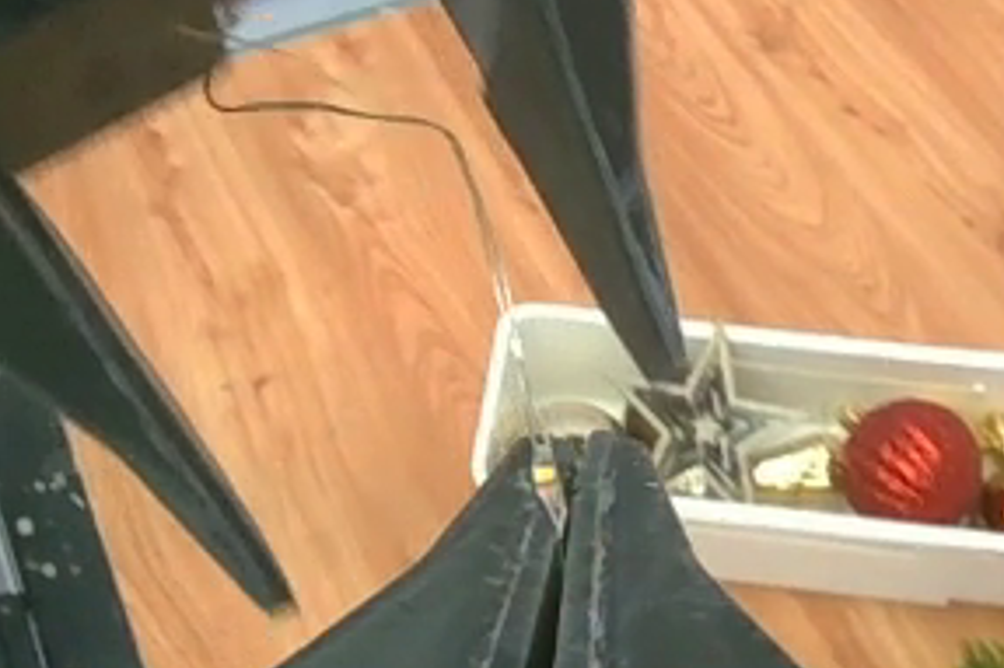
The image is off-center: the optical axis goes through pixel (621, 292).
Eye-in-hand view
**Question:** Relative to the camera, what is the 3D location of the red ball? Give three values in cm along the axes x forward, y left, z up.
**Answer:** (60.4, -11.6, -6.3)

